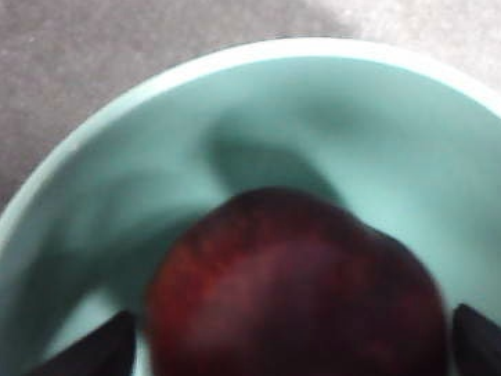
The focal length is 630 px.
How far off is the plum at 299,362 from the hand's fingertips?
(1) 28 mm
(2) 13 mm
1
